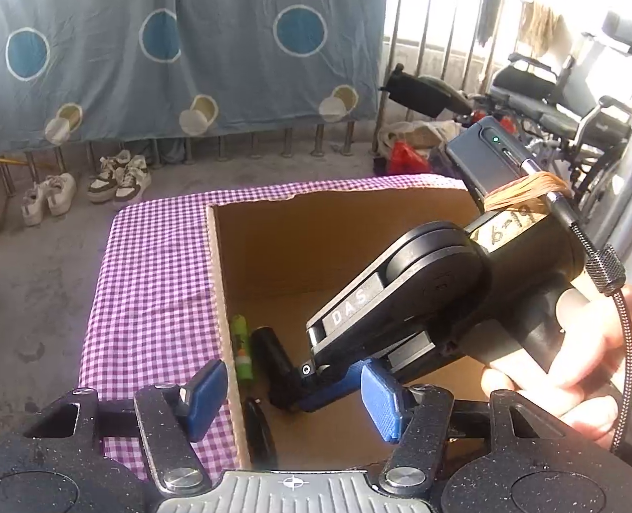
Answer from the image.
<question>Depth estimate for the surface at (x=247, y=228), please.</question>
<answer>roughly 29.5 centimetres</answer>
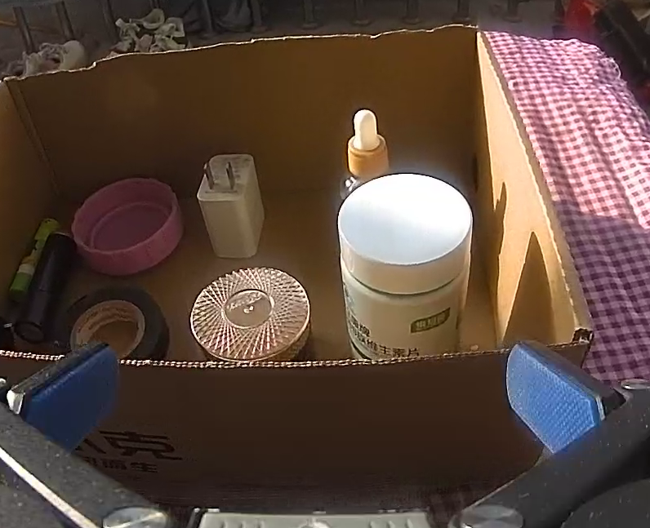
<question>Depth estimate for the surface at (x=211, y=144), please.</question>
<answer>roughly 36.1 centimetres</answer>
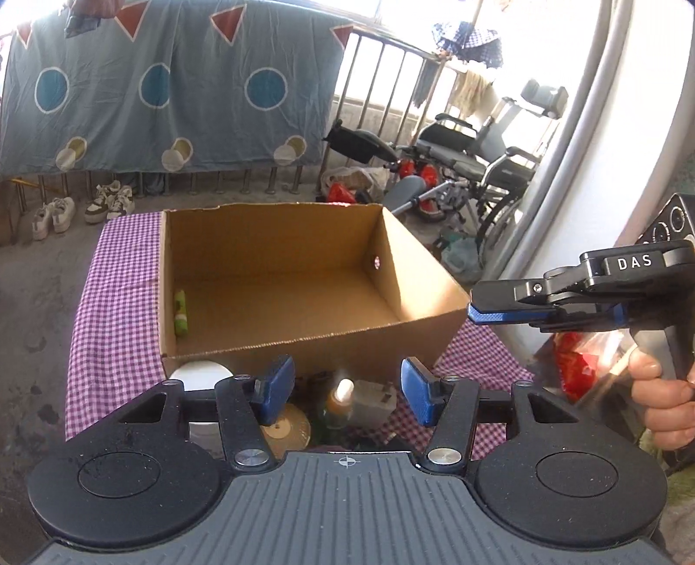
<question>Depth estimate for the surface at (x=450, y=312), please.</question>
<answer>roughly 30.5 centimetres</answer>
